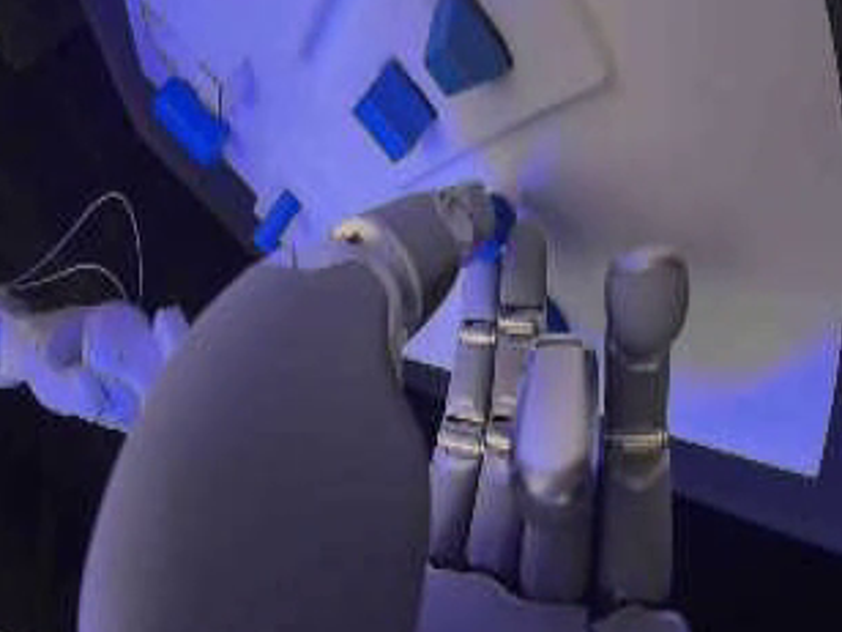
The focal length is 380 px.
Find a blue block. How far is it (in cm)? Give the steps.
Location: (397, 116)
Edge pixels: (373, 84), (417, 139)
Size in the image = √((417 - 373)² + (139 - 84)²) = 70 px
Real size ≈ 2.1 cm
Depth = focal length × real size / size in the image = 380 × 2.1 / 70 = 11.4 cm
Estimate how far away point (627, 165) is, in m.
0.090
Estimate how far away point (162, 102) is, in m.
0.238
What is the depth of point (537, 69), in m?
0.081
